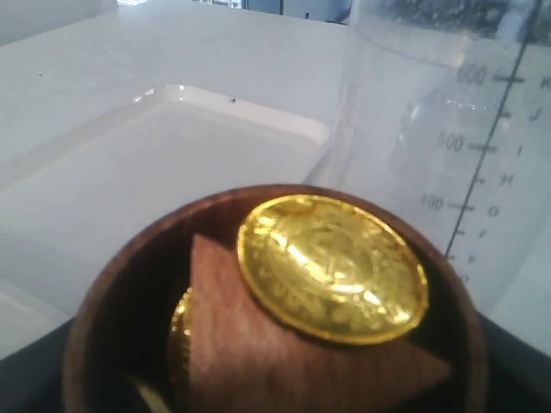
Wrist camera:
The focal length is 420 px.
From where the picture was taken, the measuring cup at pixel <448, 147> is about 12.3 cm away.
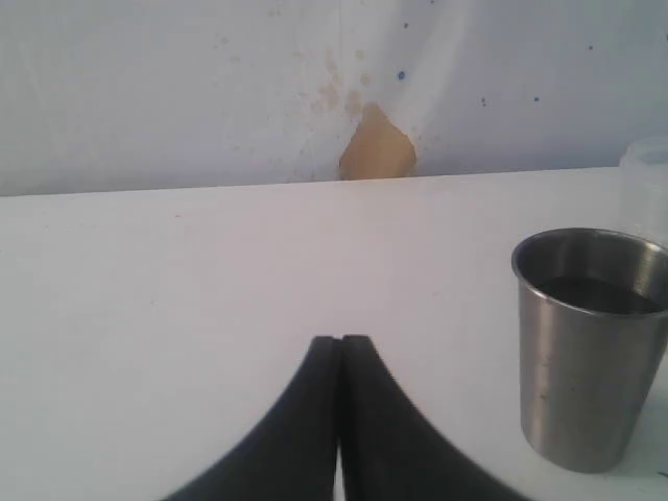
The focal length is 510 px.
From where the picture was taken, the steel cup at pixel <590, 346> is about 25.2 cm away.
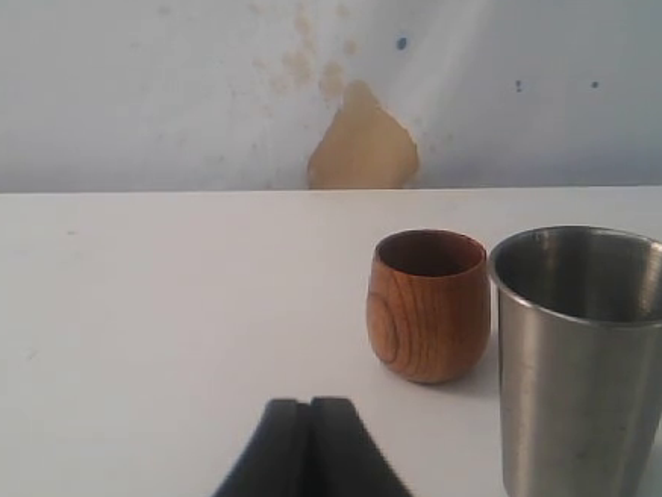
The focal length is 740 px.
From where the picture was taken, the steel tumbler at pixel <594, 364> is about 29.9 cm away.
